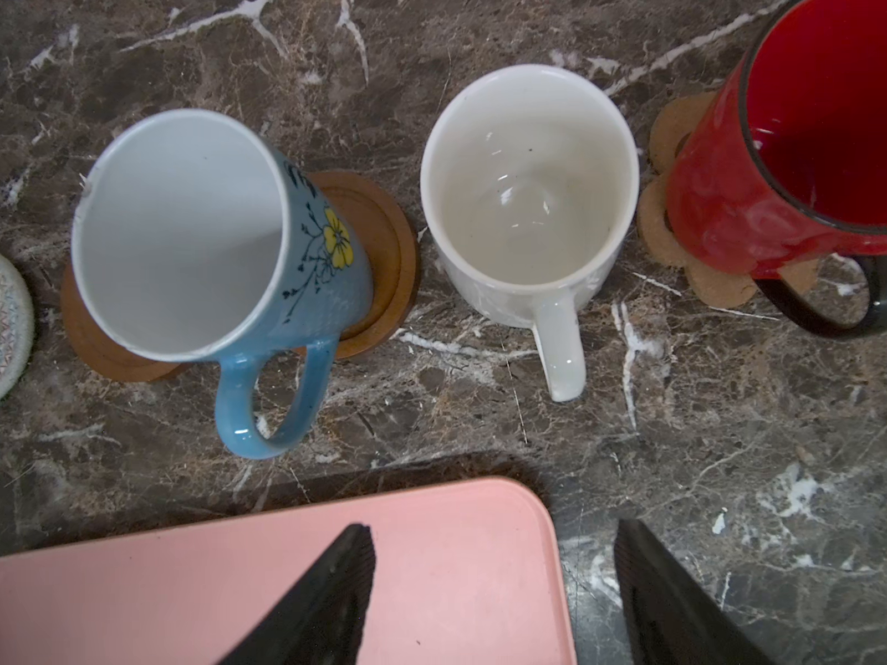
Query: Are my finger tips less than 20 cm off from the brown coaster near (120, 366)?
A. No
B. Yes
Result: A.
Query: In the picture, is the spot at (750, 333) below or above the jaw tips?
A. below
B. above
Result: B.
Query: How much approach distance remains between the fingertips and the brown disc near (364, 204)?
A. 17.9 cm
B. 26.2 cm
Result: A.
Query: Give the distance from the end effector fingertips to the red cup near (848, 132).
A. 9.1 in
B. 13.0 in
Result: A.
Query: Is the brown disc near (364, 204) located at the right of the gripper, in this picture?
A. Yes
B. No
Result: B.
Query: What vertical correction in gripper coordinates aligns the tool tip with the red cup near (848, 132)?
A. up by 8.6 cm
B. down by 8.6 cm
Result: A.
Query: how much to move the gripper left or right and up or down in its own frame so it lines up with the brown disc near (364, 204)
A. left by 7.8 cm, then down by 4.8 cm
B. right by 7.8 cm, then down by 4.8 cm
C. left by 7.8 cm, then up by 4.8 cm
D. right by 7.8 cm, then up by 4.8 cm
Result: C.
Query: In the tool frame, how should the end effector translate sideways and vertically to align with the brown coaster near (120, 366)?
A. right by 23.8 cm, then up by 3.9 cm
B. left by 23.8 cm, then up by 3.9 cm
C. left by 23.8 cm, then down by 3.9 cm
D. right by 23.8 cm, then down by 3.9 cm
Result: C.
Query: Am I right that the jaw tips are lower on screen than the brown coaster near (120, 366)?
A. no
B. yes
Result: B.
